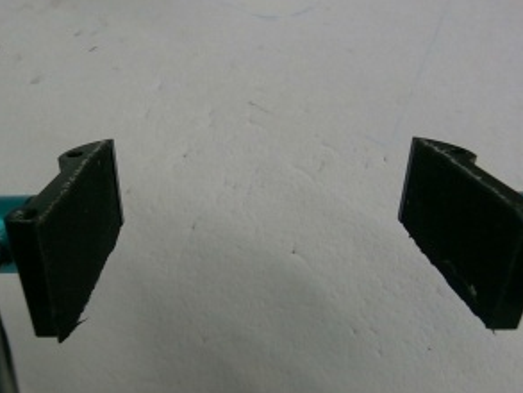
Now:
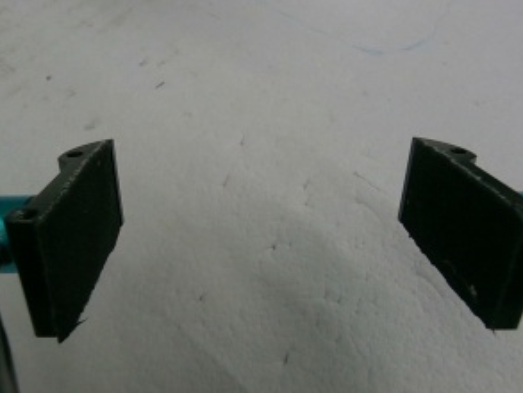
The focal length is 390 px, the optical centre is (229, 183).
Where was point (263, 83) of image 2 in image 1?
[177, 43]
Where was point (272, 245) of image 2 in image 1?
[183, 153]
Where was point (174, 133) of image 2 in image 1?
[104, 82]
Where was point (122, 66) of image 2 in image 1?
[60, 37]
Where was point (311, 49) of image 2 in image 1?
[218, 17]
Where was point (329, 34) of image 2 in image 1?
[233, 6]
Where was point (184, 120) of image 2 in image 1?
[113, 73]
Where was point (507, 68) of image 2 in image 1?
[375, 25]
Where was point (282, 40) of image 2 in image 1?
[194, 12]
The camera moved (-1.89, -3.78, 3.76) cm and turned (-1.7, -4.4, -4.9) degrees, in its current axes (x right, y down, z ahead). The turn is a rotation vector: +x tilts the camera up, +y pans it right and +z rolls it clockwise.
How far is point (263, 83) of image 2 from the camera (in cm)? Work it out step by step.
Same point in image 1: (177, 43)
Lens distortion: small
Corrected for the turn = (177, 43) rotated by (1.7, 4.4, 4.9) degrees = (219, 28)
Disparity in y = 28 − 83 = -55 px
Pixels from centre = 28 − 183 = -155 px
Depth = (focal length × move down − pixels from centre × move ahead) / disparity = (390 × (-3.78) − (-155) × 3.76) / (-55) = (-1474.2 − (-582.8)) / (-55) = -891.4 / (-55) = 16.2 cm
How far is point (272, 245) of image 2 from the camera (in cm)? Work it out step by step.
Same point in image 1: (183, 153)
Lens distortion: small
Corrected for the turn = (183, 153) rotated by (1.7, 4.4, 4.9) degrees = (216, 139)
Disparity in y = 139 − 245 = -106 px
Pixels from centre = 139 − 183 = -44 px
Depth = (focal length × move down − pixels from centre × move ahead) / disparity = (390 × (-3.78) − (-44) × 3.76) / (-106) = (-1474.2 − (-165.44)) / (-106) = -1308.76 / (-106) = 12.3 cm
